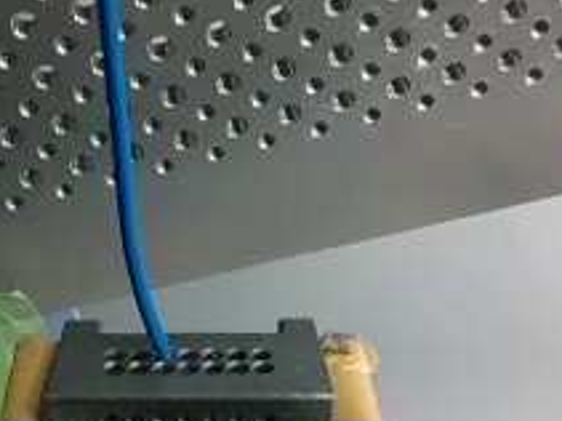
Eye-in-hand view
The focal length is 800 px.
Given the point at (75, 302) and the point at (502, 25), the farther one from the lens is the point at (75, 302).
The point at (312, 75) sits 0.29 m from the camera.
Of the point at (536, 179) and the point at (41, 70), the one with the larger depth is the point at (536, 179).
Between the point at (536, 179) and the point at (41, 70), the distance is 0.21 m.
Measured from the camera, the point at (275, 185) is 0.32 m away.
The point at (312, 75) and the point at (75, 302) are 0.14 m apart.
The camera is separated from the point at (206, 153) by 0.30 m.
